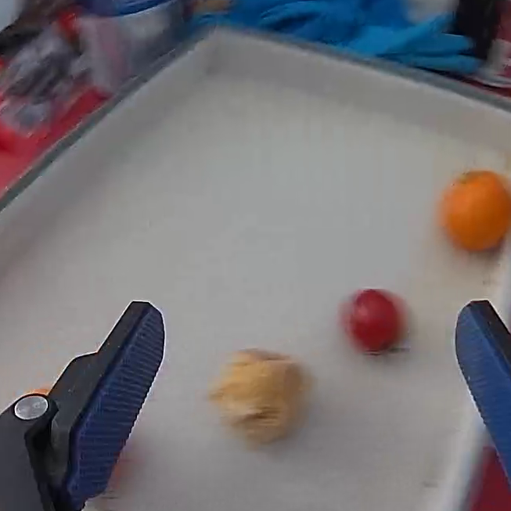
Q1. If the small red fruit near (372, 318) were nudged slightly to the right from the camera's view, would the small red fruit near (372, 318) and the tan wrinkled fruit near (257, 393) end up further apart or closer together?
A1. further apart

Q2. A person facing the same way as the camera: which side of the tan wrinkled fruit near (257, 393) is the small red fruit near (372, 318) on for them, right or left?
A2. right

